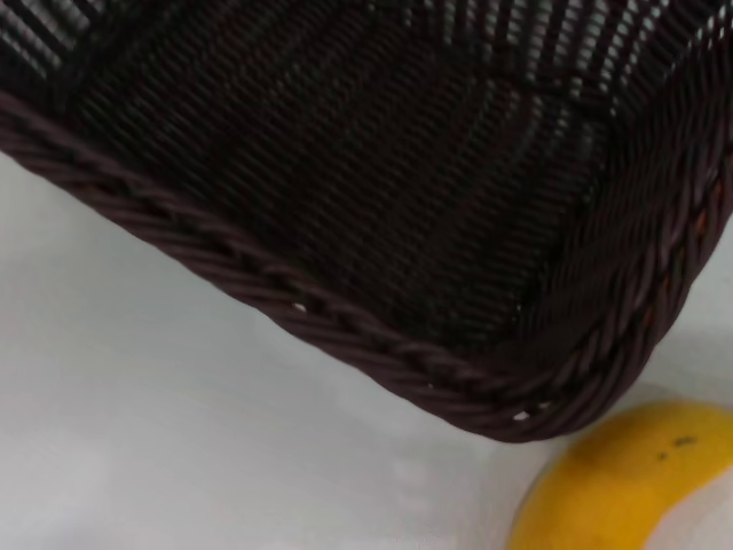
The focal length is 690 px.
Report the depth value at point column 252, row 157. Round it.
The distance from the camera to point column 252, row 157 comes out to 0.34 m.
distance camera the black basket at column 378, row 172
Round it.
In this image, the depth of the black basket at column 378, row 172 is roughly 0.34 m.
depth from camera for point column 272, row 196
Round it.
Point column 272, row 196 is at a depth of 0.33 m.
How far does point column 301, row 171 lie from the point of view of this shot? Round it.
Point column 301, row 171 sits 0.33 m from the camera.
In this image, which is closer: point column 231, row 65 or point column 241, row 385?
In the comparison between point column 231, row 65 and point column 241, row 385, the closer to the camera is point column 241, row 385.
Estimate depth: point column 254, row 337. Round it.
The estimated depth of point column 254, row 337 from the camera is 0.31 m.
